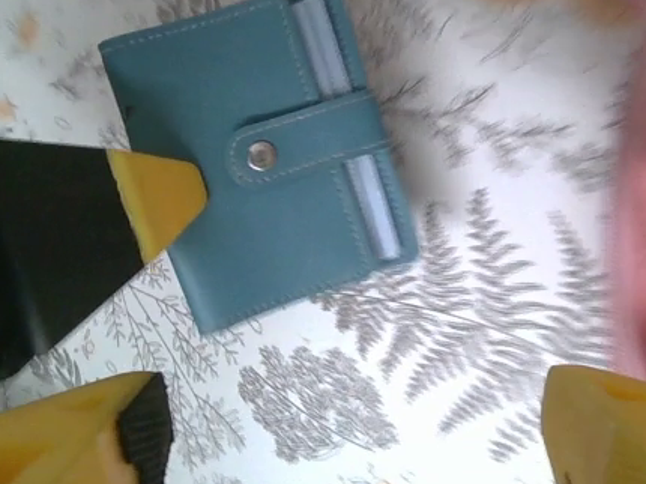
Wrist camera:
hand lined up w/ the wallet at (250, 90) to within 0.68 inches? no
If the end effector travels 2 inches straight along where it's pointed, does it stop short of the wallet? yes
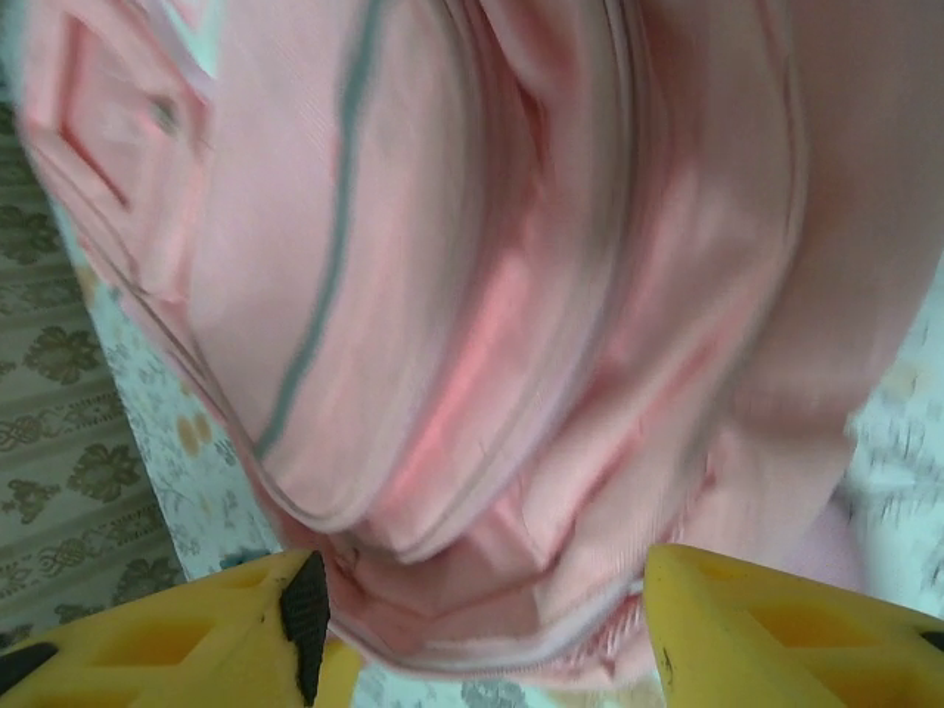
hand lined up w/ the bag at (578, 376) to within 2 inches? yes
